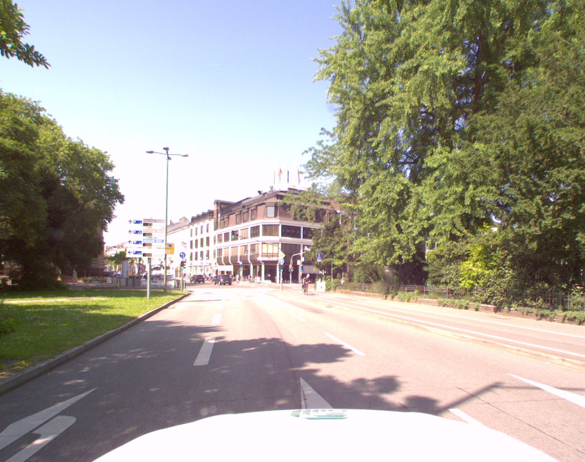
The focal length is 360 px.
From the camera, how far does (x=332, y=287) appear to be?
3413 centimetres

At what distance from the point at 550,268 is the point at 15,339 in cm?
1543

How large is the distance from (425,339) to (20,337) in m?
9.27

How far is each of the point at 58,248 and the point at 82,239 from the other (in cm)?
223

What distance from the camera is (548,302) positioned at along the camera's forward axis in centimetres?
1302

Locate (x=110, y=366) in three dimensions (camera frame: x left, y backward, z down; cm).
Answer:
(317, -620, 236)

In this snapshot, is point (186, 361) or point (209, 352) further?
point (209, 352)

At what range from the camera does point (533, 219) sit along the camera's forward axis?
10229mm

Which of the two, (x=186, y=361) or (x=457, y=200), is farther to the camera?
(x=457, y=200)

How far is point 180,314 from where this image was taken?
14892 millimetres

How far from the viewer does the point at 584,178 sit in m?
9.41

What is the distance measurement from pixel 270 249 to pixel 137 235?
43264 millimetres

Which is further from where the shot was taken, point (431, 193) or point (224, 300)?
point (224, 300)

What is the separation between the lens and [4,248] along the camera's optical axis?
2425 cm

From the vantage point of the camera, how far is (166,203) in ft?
107

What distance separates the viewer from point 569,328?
9.37 meters

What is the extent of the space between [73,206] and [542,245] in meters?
29.9

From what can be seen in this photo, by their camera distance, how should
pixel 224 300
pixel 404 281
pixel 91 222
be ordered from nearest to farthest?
pixel 404 281 → pixel 224 300 → pixel 91 222

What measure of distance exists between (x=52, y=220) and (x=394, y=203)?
23.4 m

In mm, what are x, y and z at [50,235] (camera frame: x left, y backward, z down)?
(15617, -24321, 428)

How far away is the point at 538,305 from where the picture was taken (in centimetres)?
1204

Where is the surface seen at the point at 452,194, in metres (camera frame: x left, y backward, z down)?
(-8.16, -17.89, -1.81)

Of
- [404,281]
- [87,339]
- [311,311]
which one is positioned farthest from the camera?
[404,281]
